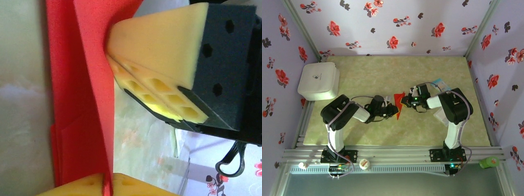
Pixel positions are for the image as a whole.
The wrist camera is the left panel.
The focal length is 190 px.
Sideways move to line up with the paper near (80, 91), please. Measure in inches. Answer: 0.5 in left
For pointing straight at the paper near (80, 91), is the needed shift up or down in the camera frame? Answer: up
